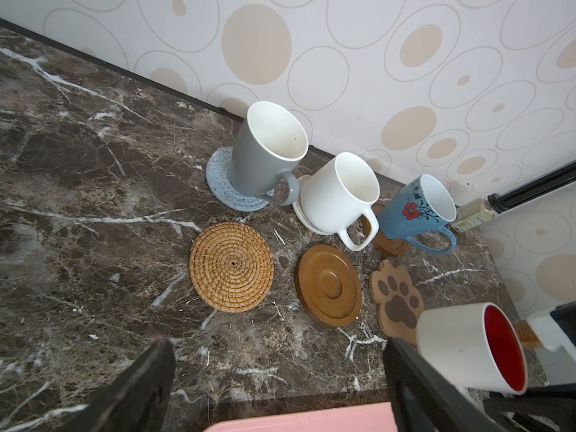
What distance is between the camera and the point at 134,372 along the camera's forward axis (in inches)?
2.80

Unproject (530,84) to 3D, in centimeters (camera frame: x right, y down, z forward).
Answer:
(42.2, -21.5, 43.8)

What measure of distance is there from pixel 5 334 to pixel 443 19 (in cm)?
59.0

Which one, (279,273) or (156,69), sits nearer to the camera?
(279,273)

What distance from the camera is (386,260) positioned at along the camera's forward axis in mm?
433

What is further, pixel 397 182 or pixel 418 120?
pixel 397 182

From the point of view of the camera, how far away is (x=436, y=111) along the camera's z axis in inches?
18.87

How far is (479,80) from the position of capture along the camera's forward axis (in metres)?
0.43

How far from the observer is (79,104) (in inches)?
11.45

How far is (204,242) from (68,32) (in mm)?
342

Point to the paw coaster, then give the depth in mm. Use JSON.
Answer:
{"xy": [397, 295], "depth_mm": 407}

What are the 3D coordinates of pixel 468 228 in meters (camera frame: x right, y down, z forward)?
(0.437, 0.028, 0.603)

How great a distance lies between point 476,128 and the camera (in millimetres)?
516

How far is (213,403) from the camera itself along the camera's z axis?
0.751 ft

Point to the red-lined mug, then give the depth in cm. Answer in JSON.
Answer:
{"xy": [461, 347], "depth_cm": 27.4}

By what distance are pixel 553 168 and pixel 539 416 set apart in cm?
63.6

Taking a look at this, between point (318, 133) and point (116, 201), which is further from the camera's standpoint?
point (318, 133)

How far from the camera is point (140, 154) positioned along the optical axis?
30.2cm

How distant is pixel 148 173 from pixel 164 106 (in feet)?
0.38
